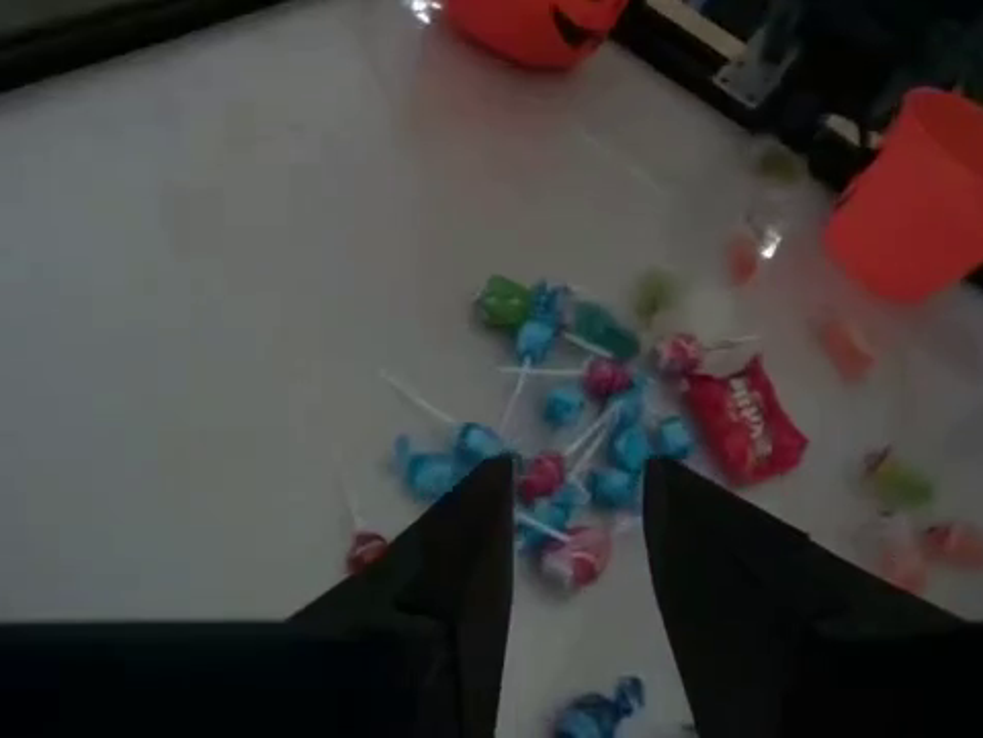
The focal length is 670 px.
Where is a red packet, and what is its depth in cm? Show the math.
Pixel: (756, 441)
Opposite edges: (719, 378), (775, 474)
Span in pixels = √((775 - 719)² + (474 - 378)²) = 111 px
Physical span ≈ 6.4 cm
Distance = focal length · physical span / span in pixels = 670 · 6.4 / 111 = 38.6 cm
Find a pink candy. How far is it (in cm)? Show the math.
Pixel: (574, 560)
Opposite edges: (553, 581), (604, 531)
Span in pixels = √((604 - 553)² + (581 - 531)²) = 71 px
Physical span ≈ 3.4 cm
Distance = focal length · physical span / span in pixels = 670 · 3.4 / 71 = 32.1 cm
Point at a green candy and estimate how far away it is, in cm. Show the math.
Pixel: (502, 304)
Opposite edges: (479, 295), (526, 314)
Span in pixels = √((526 - 479)² + (314 - 295)²) = 51 px
Physical span ≈ 2.8 cm
Distance = focal length · physical span / span in pixels = 670 · 2.8 / 51 = 36.8 cm
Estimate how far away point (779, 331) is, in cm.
47.1
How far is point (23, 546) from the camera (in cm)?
24.3
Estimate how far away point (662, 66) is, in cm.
63.9
